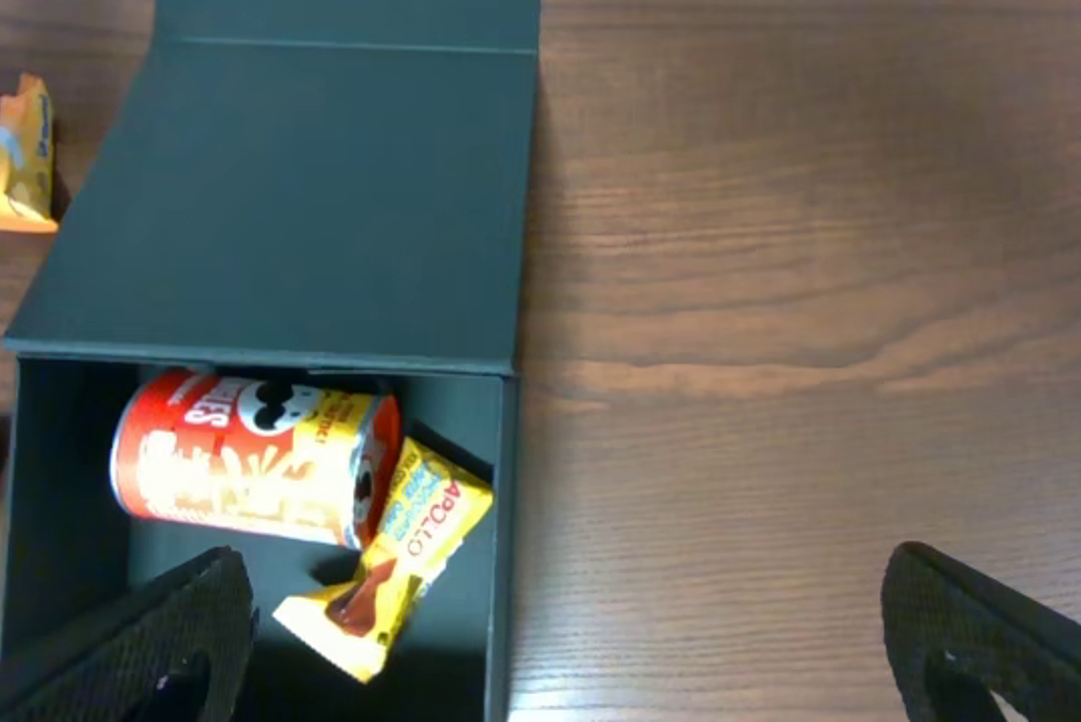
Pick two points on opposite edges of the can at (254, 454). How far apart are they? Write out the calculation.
Physical size ≈ 6.3 cm
Endpoints: (244, 530), (265, 381)
Size in the image = √((265 − 244)² + (530 − 381)²) = 150 px
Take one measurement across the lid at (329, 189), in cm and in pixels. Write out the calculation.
Physical size ≈ 19.9 cm
Endpoints: (92, 171), (522, 205)
Size in the image = √((522 − 92)² + (205 − 171)²) = 431 px
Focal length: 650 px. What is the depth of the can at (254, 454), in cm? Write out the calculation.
Depth = focal length × physical size / size in the image = 650 × 6.3 / 150 = 27.3 cm
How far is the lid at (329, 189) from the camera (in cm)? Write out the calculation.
Depth = focal length × physical size / size in the image = 650 × 19.9 / 431 = 30.0 cm
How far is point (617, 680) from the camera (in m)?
0.330
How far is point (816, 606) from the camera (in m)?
0.331
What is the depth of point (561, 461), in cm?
33.3
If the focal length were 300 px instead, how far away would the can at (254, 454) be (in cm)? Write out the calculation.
Depth = focal length × physical size / size in the image = 300 × 6.3 / 150 = 12.6 cm
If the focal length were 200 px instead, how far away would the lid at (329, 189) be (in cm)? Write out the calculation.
Depth = focal length × physical size / size in the image = 200 × 19.9 / 431 = 9.2 cm
